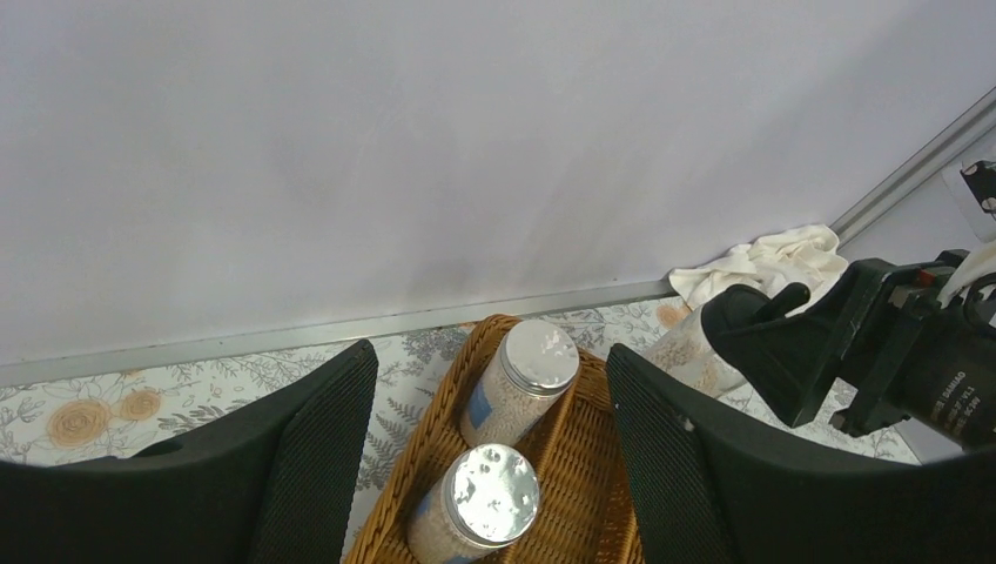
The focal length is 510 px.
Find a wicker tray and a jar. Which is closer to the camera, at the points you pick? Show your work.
Wicker tray: at (583, 531), depth ~ 45.2 cm
Jar: at (530, 370), depth ~ 35.3 cm
Comparison: 35.3 < 45.2
Closer: jar
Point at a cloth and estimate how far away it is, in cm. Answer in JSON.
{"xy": [789, 257], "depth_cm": 72.0}
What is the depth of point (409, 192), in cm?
40.4
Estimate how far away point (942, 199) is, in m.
0.643
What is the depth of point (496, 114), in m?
0.366
